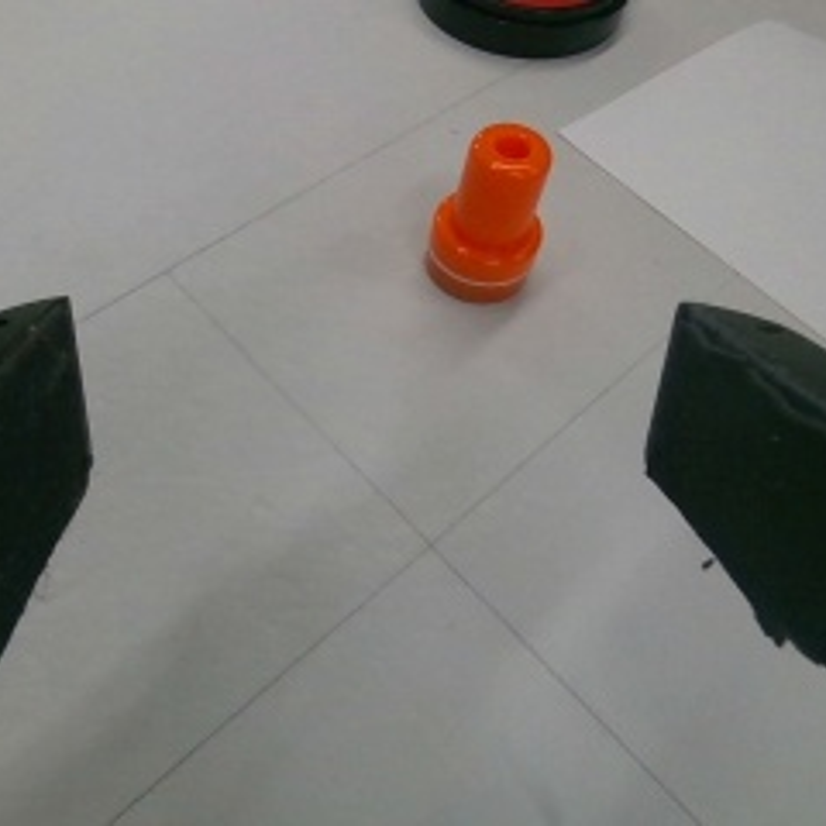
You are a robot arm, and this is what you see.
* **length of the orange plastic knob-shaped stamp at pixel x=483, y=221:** 3.9 cm
